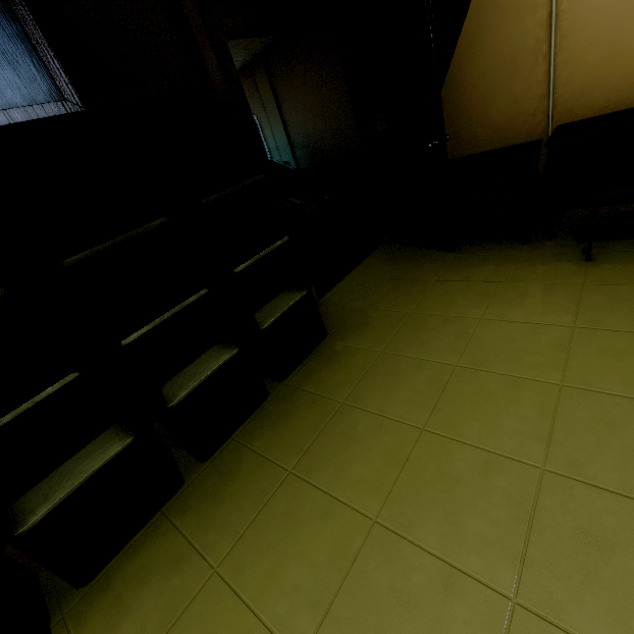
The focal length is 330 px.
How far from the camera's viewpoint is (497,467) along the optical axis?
1.37m

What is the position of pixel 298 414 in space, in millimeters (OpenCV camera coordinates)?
(-115, 599, 1995)

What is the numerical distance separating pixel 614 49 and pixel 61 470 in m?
4.39

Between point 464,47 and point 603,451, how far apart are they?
3308 millimetres

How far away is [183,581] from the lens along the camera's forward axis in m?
1.37

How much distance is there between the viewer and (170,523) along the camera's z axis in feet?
5.33

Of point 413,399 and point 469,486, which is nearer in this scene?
point 469,486

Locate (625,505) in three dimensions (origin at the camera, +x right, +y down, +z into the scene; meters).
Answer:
(1.07, 0.65, 1.13)

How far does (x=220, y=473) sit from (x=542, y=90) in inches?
149

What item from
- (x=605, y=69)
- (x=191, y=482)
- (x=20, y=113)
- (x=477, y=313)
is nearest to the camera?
(x=20, y=113)

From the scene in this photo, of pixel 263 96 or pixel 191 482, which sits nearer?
pixel 191 482

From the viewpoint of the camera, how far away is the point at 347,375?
2.16 metres

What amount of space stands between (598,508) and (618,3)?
128 inches

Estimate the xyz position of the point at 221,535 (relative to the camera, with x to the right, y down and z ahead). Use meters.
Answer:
(-0.44, 1.01, 1.49)

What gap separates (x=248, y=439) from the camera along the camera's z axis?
1944 millimetres

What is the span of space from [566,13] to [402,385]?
3.02m

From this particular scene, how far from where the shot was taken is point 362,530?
4.33 feet

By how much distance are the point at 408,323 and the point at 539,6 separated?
8.56ft

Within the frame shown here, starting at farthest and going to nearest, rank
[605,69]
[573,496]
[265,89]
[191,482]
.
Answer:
[265,89] > [605,69] > [191,482] > [573,496]

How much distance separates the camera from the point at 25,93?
4.63ft

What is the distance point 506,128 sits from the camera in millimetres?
3033

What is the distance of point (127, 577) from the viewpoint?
4.77 feet

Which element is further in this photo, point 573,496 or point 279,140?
point 279,140
